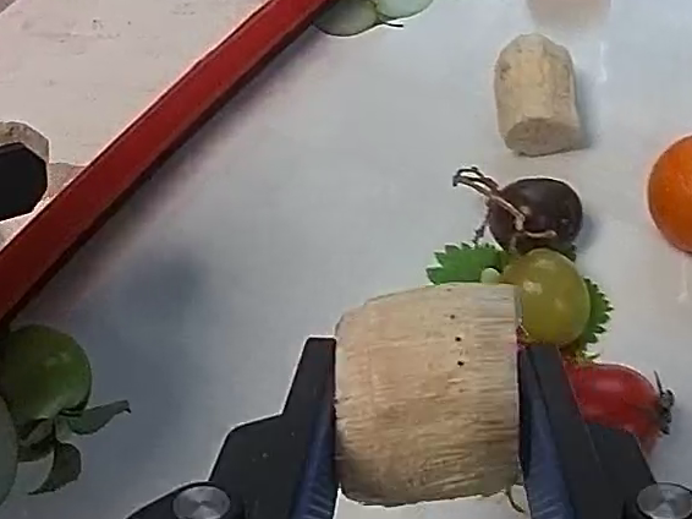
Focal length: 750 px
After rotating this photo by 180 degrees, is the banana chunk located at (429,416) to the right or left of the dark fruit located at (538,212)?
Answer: right
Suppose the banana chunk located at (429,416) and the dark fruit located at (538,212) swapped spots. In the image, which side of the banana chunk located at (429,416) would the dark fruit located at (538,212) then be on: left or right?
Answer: left
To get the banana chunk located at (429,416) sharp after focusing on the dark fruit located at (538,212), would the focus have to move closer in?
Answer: yes
